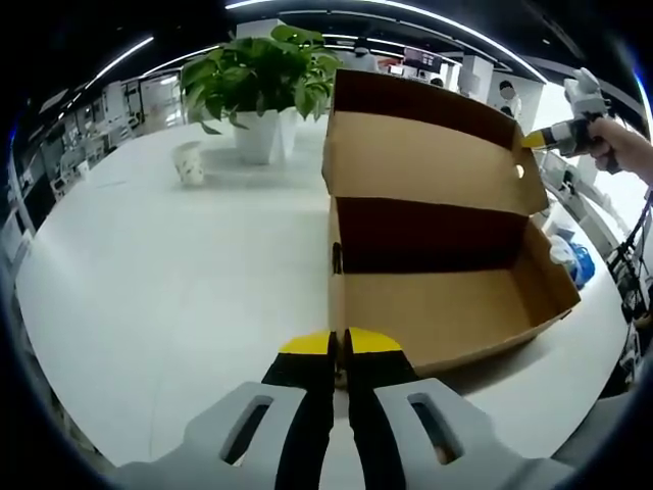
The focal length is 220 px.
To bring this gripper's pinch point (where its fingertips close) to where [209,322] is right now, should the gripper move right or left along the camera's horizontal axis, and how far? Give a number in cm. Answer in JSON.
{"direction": "left", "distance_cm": 13.0}

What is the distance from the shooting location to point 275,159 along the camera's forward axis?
45.1cm

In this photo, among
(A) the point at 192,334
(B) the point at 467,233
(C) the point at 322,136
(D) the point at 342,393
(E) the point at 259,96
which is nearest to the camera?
(D) the point at 342,393

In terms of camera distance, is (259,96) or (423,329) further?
(259,96)

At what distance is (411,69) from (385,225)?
3.568 m

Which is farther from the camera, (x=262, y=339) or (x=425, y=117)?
(x=425, y=117)

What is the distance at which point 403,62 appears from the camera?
230.6 cm

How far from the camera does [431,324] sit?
0.199 m

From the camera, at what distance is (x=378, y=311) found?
21.1 centimetres

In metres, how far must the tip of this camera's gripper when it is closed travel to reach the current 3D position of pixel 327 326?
0.086

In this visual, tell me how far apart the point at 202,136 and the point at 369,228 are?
778 mm

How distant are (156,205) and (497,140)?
630 mm

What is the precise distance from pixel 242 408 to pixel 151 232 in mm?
370

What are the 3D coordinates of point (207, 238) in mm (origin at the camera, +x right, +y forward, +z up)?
(-185, 274, -3)

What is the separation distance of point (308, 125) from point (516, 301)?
2.600 ft

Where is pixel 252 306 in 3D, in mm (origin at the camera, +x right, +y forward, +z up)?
(-88, 208, -74)

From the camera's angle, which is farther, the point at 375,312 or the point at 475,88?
the point at 475,88

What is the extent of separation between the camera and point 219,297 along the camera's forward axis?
0.689 ft

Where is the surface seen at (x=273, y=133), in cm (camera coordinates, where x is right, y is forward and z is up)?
(-12.7, 39.7, 21.2)

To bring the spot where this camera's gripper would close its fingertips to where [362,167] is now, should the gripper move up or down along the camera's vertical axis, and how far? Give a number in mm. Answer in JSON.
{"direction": "up", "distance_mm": 121}

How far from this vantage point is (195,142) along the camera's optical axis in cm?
35.8

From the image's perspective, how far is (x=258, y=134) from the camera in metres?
0.391

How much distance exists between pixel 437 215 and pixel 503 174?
14.9cm

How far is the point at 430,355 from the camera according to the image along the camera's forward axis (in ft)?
0.574

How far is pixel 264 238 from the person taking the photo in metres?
0.283

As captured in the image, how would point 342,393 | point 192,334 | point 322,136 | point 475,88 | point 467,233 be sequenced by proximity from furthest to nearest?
point 475,88
point 322,136
point 467,233
point 192,334
point 342,393

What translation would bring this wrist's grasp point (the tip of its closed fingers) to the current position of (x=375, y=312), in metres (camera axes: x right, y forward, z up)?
(0.044, 0.086, -0.028)
